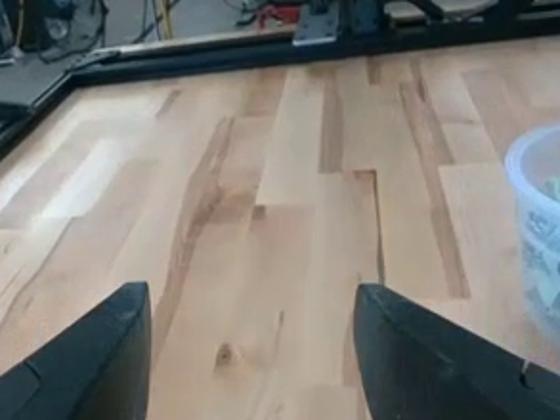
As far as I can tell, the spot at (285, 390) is 26 cm from the camera.
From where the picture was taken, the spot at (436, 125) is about 41 cm away.
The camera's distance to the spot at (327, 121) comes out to 44 cm.
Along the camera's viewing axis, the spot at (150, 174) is 41 cm out.
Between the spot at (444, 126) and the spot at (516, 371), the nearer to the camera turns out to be the spot at (516, 371).
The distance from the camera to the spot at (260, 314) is 29 cm.
